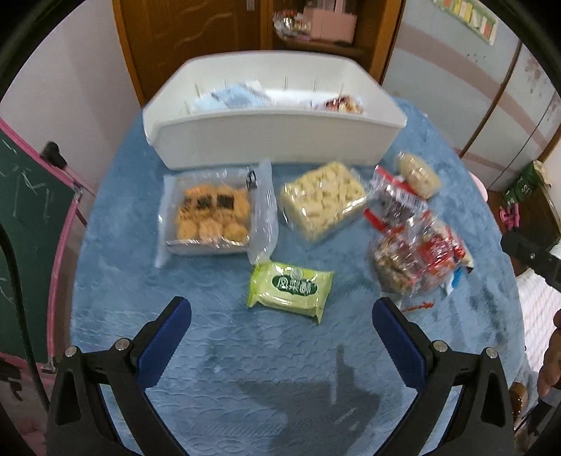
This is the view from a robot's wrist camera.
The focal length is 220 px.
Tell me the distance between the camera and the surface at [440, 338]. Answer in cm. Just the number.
17.4

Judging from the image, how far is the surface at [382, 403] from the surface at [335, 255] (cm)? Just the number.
16.7

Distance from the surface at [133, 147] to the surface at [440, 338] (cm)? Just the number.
53.2

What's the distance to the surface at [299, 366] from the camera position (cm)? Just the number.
16.8

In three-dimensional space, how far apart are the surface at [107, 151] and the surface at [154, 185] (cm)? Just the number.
100.1

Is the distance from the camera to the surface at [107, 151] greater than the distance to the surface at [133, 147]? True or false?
True.

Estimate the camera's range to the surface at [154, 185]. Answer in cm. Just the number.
25.2

